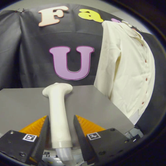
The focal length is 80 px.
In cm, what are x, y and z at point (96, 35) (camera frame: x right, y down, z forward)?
(14.2, -43.2, 48.9)

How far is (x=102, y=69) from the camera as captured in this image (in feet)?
0.978

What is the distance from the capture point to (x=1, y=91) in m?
0.216

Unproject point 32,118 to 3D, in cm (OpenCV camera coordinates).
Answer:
(-11.6, 10.0, 13.3)

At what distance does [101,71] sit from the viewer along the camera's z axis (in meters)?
0.305

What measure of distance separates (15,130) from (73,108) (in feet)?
0.540

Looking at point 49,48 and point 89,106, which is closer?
point 89,106

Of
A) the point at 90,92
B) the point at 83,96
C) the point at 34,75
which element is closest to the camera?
the point at 83,96

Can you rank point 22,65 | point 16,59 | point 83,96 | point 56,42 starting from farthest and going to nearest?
point 56,42
point 22,65
point 16,59
point 83,96

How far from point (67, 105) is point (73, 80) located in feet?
1.392

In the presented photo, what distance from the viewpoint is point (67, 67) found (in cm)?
56.1

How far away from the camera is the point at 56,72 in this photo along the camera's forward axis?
57.1 centimetres

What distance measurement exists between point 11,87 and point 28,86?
14.1cm

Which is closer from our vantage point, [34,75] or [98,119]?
[98,119]

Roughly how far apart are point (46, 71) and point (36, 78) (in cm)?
11.4

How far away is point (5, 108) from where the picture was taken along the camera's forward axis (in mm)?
125

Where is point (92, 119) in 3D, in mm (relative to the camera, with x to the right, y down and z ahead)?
(27, 96, 158)

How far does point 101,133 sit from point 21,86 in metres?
0.609

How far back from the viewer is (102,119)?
0.521 ft

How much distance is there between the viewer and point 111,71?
9.78 inches

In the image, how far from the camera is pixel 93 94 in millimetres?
288
